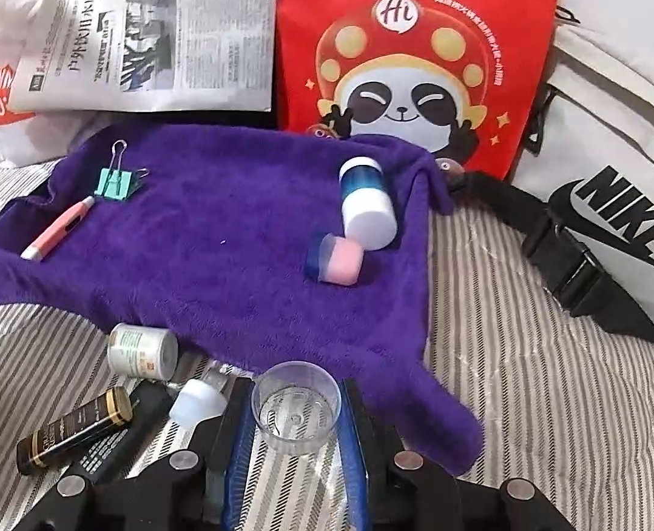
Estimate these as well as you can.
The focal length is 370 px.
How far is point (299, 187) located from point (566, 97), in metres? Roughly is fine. ~0.25 m
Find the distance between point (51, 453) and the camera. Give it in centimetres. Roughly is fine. 13 cm from the camera.
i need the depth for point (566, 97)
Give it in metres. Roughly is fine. Looks like 0.25 m.
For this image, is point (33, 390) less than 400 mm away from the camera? yes
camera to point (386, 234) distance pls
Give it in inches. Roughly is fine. I'd estimate 10 in.
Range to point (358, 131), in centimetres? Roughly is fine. 32 cm from the camera.
